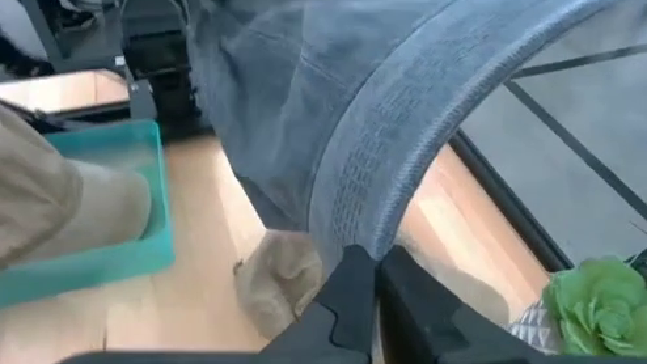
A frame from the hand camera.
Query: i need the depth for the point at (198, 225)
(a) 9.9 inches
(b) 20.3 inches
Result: b
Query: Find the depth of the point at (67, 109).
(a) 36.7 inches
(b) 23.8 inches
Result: b
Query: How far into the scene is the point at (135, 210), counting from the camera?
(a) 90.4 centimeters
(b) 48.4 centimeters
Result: b
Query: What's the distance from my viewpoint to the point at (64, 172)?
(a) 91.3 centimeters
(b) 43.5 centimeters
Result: b
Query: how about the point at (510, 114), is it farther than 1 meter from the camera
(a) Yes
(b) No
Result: a
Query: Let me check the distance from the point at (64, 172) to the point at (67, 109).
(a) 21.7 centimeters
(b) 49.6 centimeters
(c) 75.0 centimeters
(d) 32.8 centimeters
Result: a
